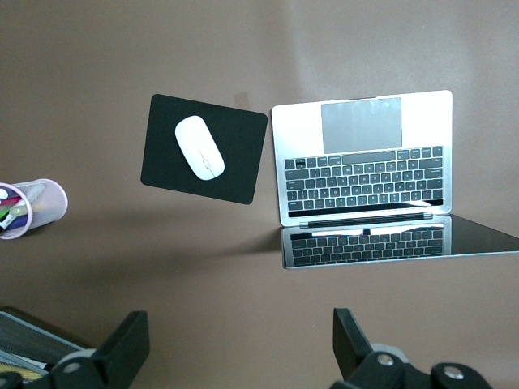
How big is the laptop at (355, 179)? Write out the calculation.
Actual size ≈ 30.0 cm
Opposite edges: (277, 186), (451, 172)
Size in pixels = √((451 - 277)² + (186 - 172)²) = 175 px
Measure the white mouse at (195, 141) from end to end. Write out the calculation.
Actual size ≈ 11.0 cm
Opposite edges: (184, 119), (213, 177)
Size in pixels = √((213 - 184)² + (177 - 119)²) = 65 px
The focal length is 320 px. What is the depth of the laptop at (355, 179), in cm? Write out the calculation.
Depth = focal length × actual size / size in pixels = 320 × 30.0 / 175 = 54.9 cm
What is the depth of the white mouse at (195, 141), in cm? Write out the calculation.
Depth = focal length × actual size / size in pixels = 320 × 11.0 / 65 = 54.2 cm
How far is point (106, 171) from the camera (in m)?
0.565
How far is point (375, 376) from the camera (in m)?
0.096
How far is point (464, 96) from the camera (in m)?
0.521
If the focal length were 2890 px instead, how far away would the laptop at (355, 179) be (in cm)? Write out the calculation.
Depth = focal length × actual size / size in pixels = 2890 × 30.0 / 175 = 495.4 cm
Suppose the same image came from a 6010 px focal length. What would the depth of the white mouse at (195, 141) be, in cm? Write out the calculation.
Depth = focal length × actual size / size in pixels = 6010 × 11.0 / 65 = 1017.1 cm
